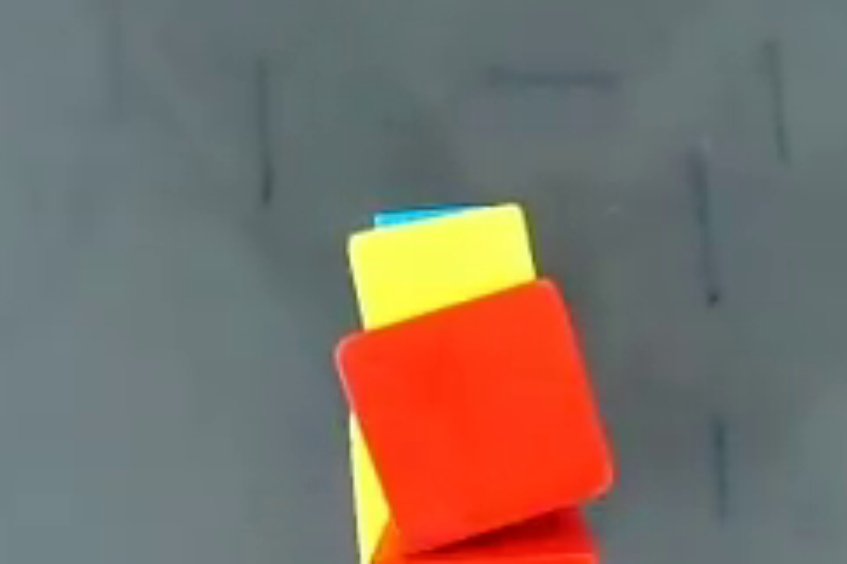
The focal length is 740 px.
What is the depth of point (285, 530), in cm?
20.3
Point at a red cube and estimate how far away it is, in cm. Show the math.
Location: (474, 401)
Opposite edges: (368, 450), (585, 382)
Apparent size = √((585 − 368)² + (450 − 382)²) = 227 px
Real size ≈ 3.0 cm
Depth = focal length × real size ÷ apparent size = 740 × 3.0 ÷ 227 = 9.8 cm
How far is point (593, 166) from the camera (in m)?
0.214
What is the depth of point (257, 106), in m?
0.198
